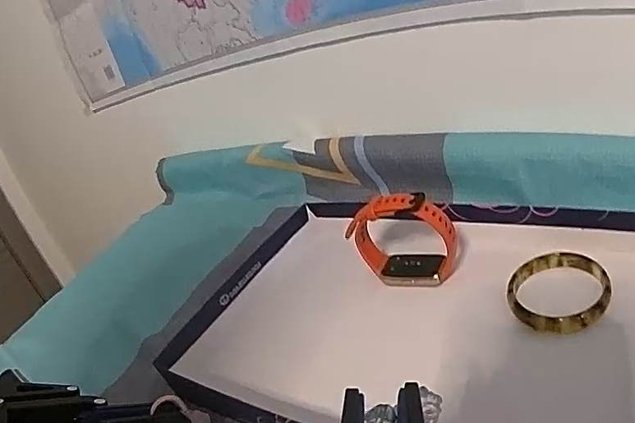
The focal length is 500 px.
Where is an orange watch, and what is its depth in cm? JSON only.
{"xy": [412, 268], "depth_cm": 33.1}
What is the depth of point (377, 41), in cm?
38.9
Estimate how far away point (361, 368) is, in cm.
28.8
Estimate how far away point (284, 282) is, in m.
0.377
